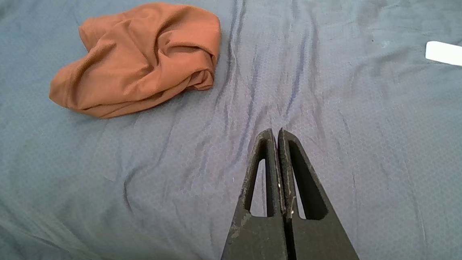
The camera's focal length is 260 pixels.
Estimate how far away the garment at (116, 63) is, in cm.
41.7
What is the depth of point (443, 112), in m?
0.392
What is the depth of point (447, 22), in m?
0.546
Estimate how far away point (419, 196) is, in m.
0.324
